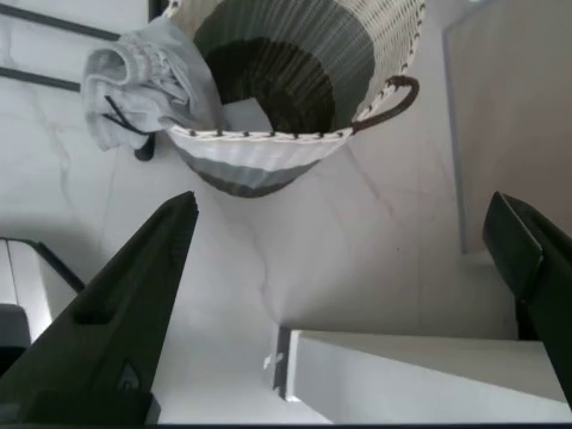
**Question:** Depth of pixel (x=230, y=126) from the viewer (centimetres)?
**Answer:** 94.7 cm

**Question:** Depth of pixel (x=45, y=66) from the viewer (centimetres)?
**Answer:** 87.4 cm

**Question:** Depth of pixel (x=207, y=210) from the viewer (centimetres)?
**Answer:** 92.5 cm

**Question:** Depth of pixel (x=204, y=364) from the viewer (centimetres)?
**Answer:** 86.5 cm

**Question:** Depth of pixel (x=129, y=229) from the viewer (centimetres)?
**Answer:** 86.4 cm

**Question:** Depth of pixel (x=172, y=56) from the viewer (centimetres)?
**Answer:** 44.9 cm

